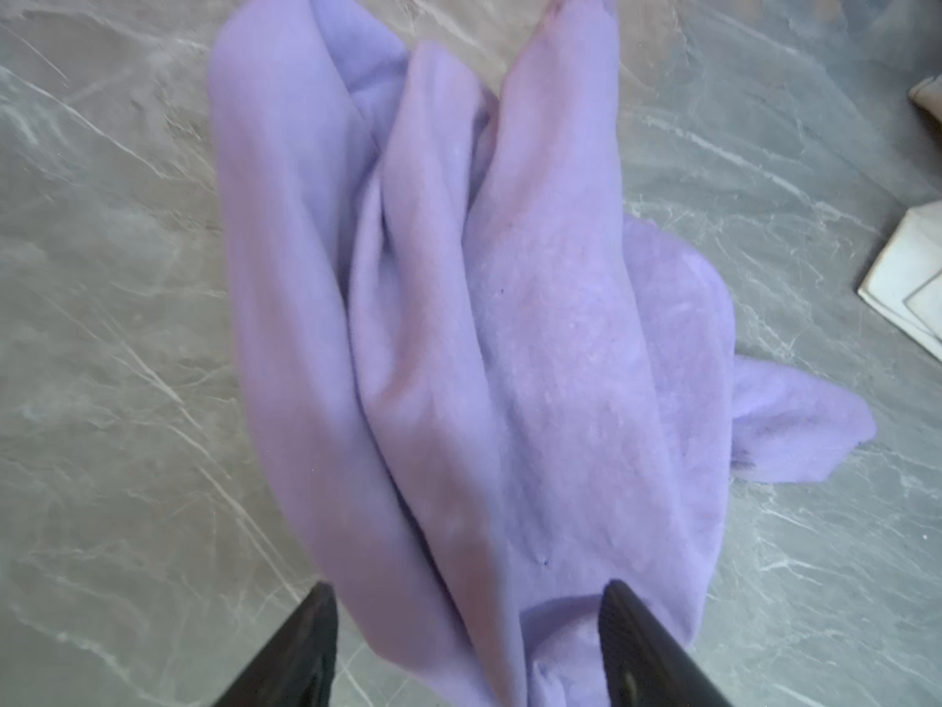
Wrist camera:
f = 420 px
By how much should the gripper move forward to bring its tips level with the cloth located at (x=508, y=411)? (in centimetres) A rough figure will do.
5

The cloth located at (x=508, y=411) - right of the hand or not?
Yes

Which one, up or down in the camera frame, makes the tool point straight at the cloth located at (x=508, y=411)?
up

